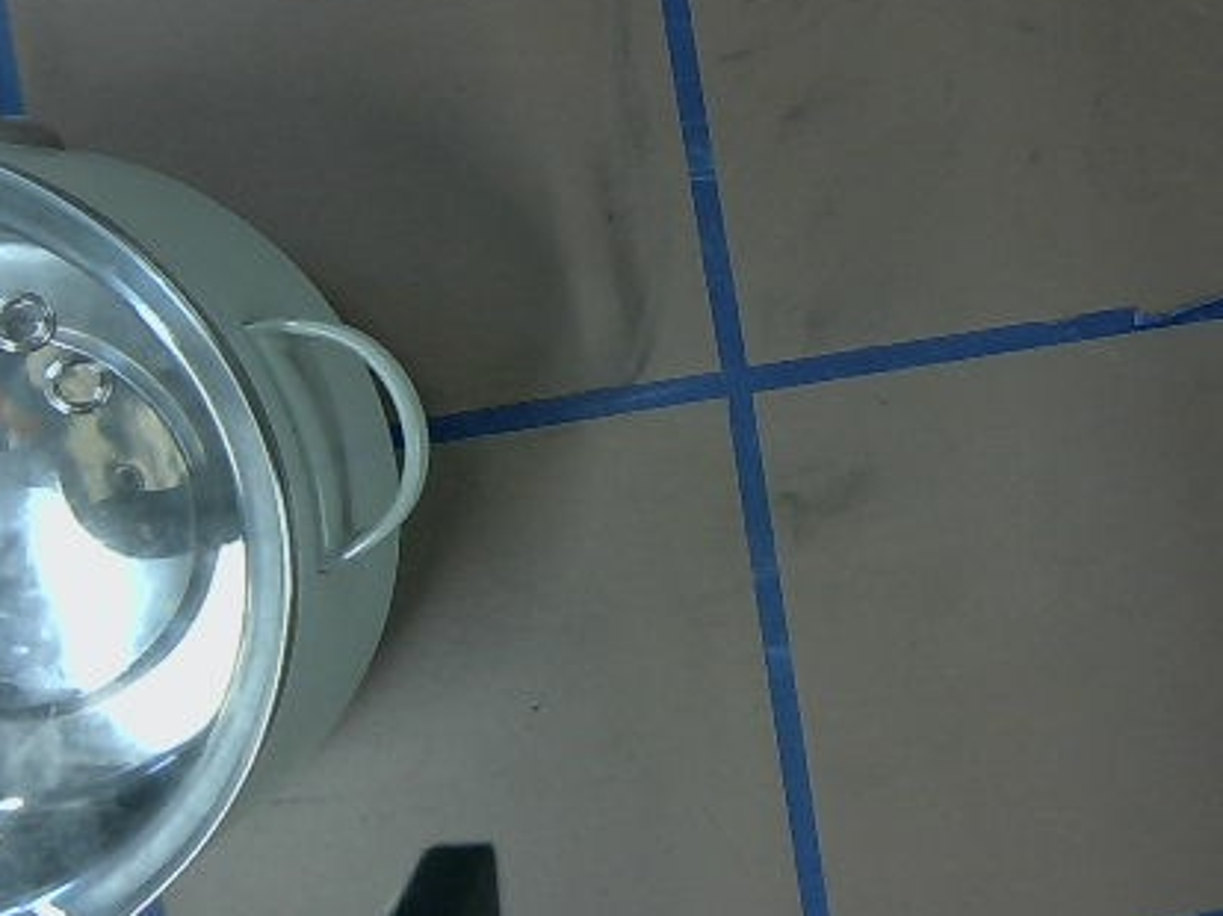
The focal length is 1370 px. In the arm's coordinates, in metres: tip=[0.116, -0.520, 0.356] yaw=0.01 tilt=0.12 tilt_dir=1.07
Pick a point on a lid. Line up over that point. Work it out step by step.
Lid: pixel (72, 580)
Going straight down, the gripper lands at: (788, 520)
Gap right in the picture ~ -0.223 m
Gap up in the picture ~ -0.005 m
Picture right, in the arm's axes = (cos(yaw), sin(yaw)) = (cos(0.01), sin(0.01)) = (1.000, 0.010)
Picture up, in the arm's axes = (-sin(yaw), cos(yaw)) = (-0.010, 1.000)
Move = gap right * picture right + gap up * picture up = -0.223 * (1.000, 0.010) + (-0.005) * (-0.010, 1.000) = (-0.223, -0.007) m
Goal = tip + move = (0.116, -0.520) + (-0.223, -0.007) = (-0.107, -0.527) m
Length of the move = sqrt((-0.223)**2 + (-0.007)**2) = 0.223 m
Lined up before the move (within 0.02 m)? 0.223 >= 0.02, so no
